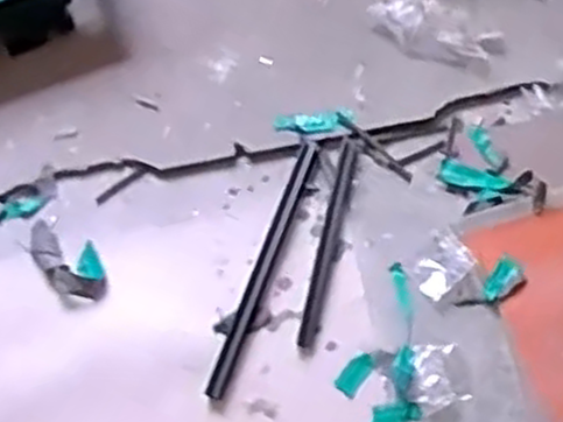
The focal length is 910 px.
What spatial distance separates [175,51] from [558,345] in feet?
2.920

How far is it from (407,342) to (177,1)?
783mm

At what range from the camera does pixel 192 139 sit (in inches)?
68.26

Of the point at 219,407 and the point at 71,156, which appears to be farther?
the point at 71,156

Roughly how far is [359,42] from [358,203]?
0.324m

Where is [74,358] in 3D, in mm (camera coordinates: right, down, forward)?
(-346, 253, 1600)

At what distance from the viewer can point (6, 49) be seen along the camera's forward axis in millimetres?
1824

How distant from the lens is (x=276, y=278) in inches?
62.93

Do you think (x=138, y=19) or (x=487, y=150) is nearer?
(x=487, y=150)

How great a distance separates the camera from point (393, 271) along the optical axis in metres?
1.590

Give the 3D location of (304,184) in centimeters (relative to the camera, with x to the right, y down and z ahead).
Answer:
(4.6, -4.5, 166.0)

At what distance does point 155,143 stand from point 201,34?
23.2 cm

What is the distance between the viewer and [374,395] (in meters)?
1.511

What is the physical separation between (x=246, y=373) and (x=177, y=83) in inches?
22.29

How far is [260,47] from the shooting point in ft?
5.768

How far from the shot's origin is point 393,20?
176.0cm

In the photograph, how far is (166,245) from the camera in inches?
64.90

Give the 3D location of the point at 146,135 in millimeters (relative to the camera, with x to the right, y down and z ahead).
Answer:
(-238, -132, 1743)

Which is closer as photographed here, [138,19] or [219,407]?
[219,407]

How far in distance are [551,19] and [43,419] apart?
1177 millimetres

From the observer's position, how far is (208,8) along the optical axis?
1818 millimetres
